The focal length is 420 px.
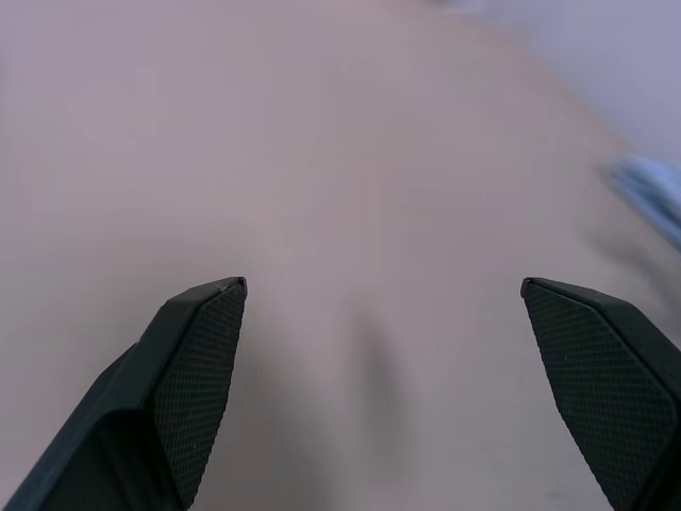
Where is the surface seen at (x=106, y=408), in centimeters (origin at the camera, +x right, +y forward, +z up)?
(-3.2, 5.6, -2.0)

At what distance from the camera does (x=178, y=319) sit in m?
0.07

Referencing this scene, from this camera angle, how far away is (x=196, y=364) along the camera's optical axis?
7.1 centimetres

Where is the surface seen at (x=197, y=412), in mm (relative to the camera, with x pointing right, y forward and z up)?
(-25, 71, -27)

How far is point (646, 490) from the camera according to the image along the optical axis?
0.06m

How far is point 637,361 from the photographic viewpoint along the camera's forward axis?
0.06 metres

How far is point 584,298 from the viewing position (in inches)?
3.08

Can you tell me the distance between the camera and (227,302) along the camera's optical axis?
9.0cm

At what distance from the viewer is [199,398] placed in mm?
73

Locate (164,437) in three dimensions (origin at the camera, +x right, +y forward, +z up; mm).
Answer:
(-26, 60, -26)

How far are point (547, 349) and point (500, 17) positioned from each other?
94.2 centimetres

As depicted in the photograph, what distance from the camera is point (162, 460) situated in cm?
6.1

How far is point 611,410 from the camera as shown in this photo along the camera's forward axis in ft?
0.23
